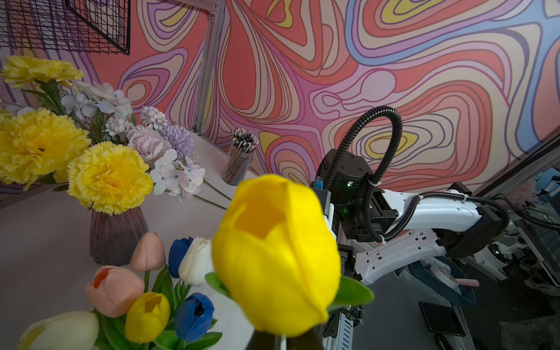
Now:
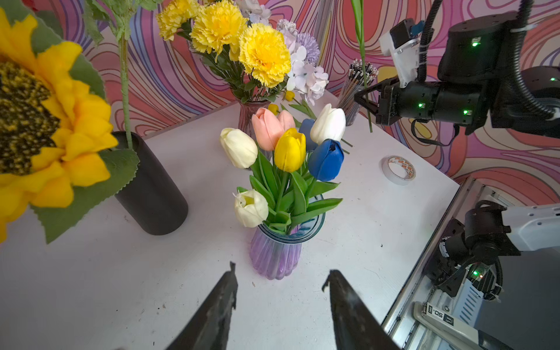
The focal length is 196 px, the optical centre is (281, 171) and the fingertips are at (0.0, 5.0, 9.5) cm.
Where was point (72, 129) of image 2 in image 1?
out of view
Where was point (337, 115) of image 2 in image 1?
[206, 253]
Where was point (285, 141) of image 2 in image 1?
[137, 319]
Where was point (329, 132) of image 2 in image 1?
[199, 273]
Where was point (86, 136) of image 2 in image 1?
out of view
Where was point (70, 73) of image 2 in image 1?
out of view
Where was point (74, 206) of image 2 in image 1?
out of view
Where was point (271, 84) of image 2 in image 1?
[126, 210]
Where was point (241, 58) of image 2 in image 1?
[72, 190]
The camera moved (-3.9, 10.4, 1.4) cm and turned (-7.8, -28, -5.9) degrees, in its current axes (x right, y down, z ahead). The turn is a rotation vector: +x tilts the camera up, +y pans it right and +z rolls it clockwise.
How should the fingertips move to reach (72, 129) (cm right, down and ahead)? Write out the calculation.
Match in image 1: out of view, so can't triangulate
Depth: about 8.8 cm
Right of the camera = (x - centre x) * depth / focal length = (72 - 281) * 8.8 / 196 = -9.4 cm
Down from the camera = (y - centre y) * depth / focal length = (129 - 171) * 8.8 / 196 = -1.9 cm
From the fingertips = (right, down, depth) - fingertips = (-9.4, -1.9, 8.8) - (0.0, 5.0, 9.5) = (-9.4, -6.9, -0.7) cm
Would the fingertips close on that exact spot? no
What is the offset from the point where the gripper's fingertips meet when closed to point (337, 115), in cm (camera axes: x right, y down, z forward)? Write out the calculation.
Match in image 1: (206, 253)
Lens distortion: small, but non-square pixels can throw off triangulation
Depth: about 21.3 cm
Right of the camera: about 6.1 cm
Down from the camera: about -5.7 cm
From the fingertips = (right, down, depth) - fingertips = (6.1, -5.7, 21.3) - (0.0, 5.0, 9.5) = (6.1, -10.7, 11.8) cm
Would the fingertips close on that exact spot? no
